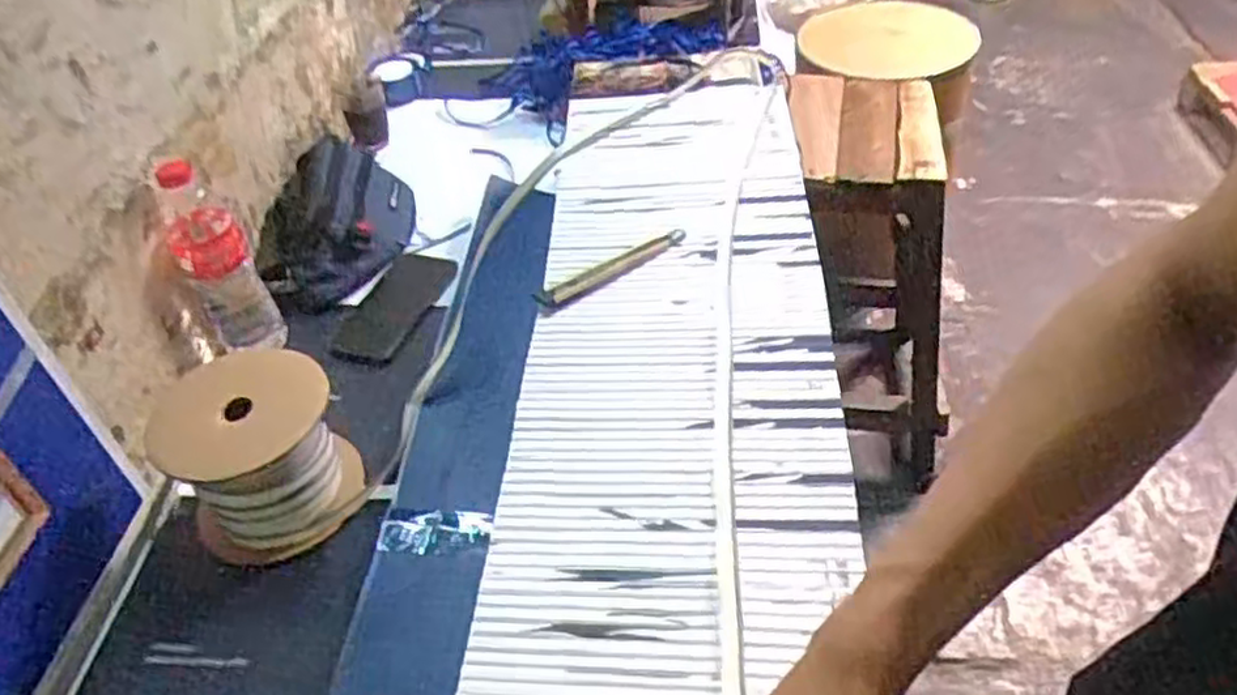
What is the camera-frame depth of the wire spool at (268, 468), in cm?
75.8
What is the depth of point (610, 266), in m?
0.727
